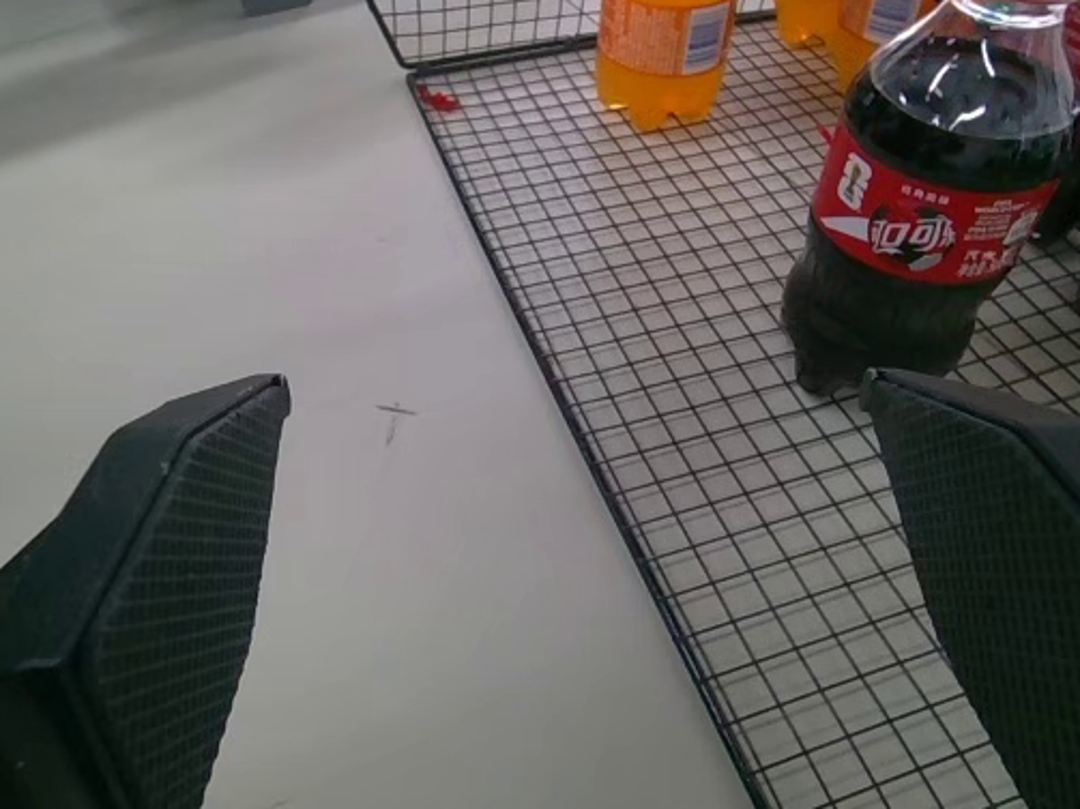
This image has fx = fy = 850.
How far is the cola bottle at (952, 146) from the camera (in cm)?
23.0
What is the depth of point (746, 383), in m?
0.297
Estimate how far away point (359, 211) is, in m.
0.371
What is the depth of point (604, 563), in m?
0.252
